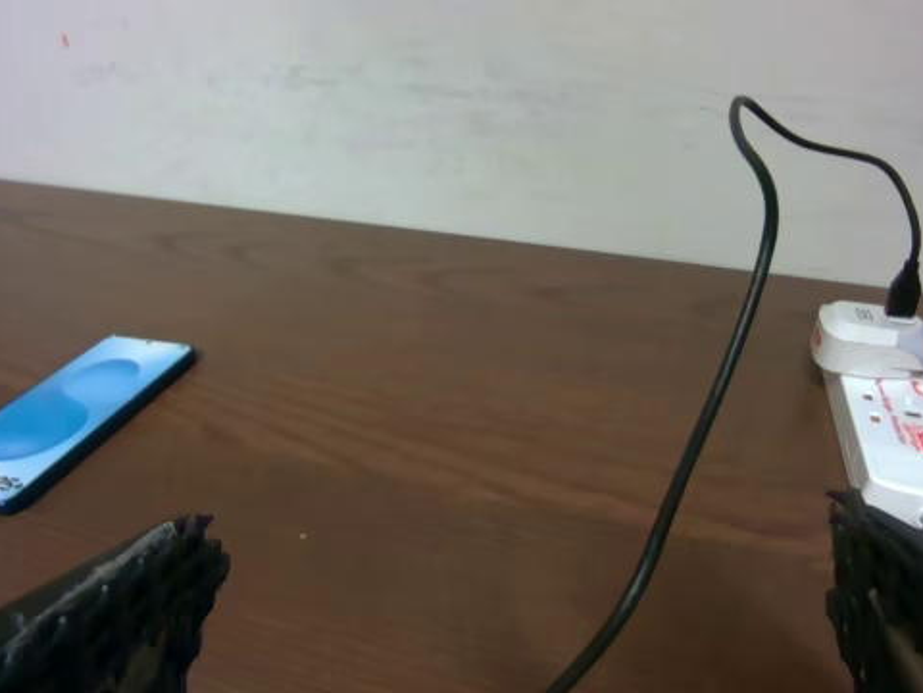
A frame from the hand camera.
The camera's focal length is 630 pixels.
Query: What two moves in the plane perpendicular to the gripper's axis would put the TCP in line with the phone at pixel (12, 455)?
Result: left 27.4 centimetres; down 12.5 centimetres
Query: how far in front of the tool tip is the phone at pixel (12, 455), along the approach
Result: about 20.9 centimetres
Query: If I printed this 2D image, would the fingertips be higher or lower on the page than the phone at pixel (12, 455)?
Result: lower
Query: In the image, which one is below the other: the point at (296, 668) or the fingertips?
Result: the point at (296, 668)
